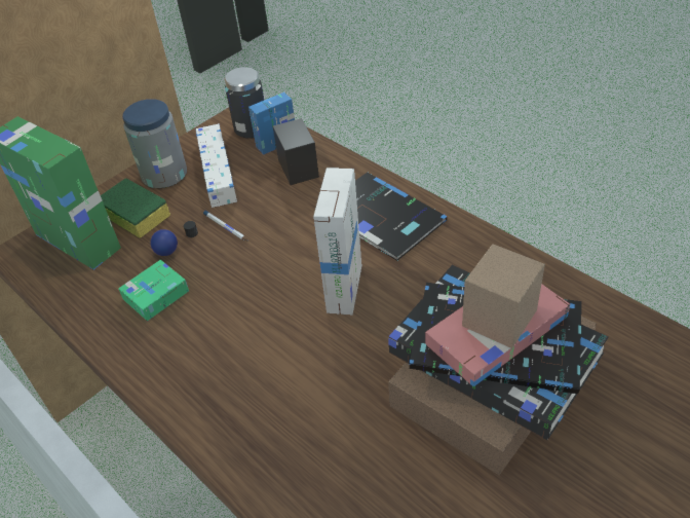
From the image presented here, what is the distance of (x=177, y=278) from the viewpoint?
44.22 inches

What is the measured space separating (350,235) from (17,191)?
559 millimetres

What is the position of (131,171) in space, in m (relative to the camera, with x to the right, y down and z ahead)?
(-0.394, -0.162, 1.361)

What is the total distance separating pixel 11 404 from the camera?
0.623m

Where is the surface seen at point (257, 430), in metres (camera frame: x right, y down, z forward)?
(-0.114, 0.221, 0.959)

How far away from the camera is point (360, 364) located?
1.021 m

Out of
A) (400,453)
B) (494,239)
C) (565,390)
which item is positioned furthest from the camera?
(494,239)

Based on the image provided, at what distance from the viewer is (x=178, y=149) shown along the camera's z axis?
1.291 m

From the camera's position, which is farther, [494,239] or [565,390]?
[494,239]

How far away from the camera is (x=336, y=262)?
1007 millimetres

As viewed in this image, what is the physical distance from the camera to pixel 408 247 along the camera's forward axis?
1.159 meters

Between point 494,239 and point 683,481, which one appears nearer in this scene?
point 683,481

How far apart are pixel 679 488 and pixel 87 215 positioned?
2.911 feet

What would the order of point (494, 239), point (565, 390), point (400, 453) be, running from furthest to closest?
point (494, 239) → point (400, 453) → point (565, 390)

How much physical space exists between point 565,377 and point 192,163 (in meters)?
0.794

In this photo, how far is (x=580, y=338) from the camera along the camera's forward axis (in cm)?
90.3

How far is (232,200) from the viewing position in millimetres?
1273

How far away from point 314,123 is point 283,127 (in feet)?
5.256

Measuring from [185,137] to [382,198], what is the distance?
433 millimetres

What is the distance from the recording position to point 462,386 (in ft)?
2.958

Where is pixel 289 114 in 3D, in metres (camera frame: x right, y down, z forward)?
(-0.102, -0.261, 1.343)

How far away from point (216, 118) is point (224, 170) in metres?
0.221
